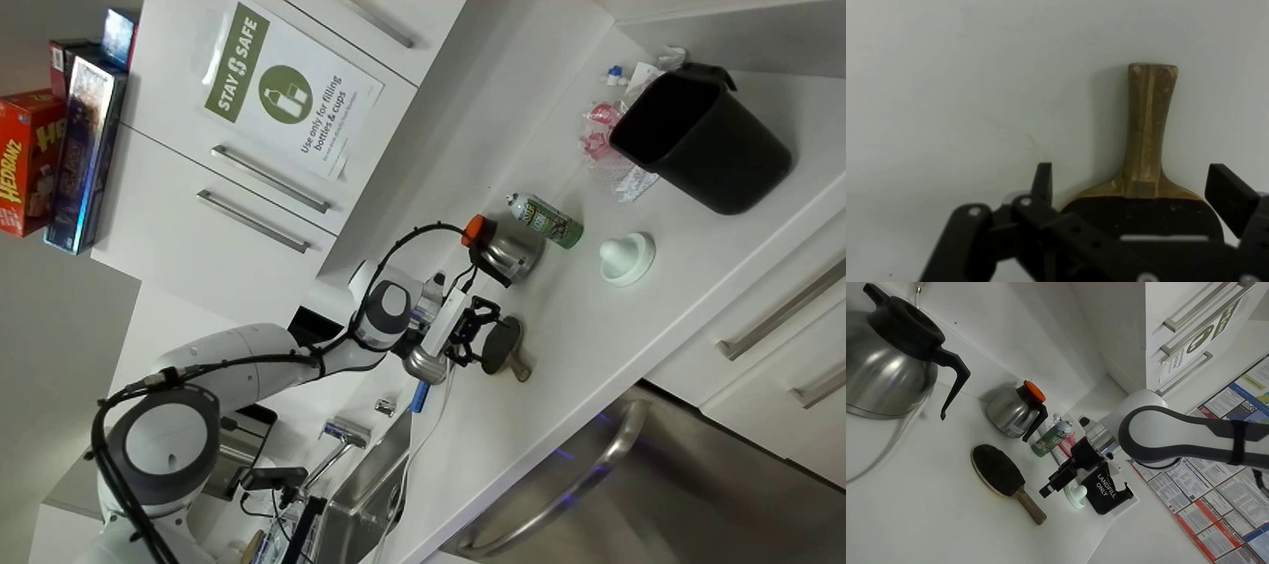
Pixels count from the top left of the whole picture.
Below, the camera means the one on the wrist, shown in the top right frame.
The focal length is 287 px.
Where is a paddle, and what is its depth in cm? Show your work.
Position in the image: (1147, 213)
Endpoints: (1142, 234), (1150, 64)
Size in the image = sqrt((1150 - 1142)**2 + (234 - 64)**2) = 170 px
Real size ~ 12.1 cm
Distance = focal length * real size / size in the image = 287 * 12.1 / 170 = 20.4 cm
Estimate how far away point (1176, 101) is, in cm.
21.6
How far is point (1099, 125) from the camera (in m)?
0.22
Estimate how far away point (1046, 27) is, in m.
0.20
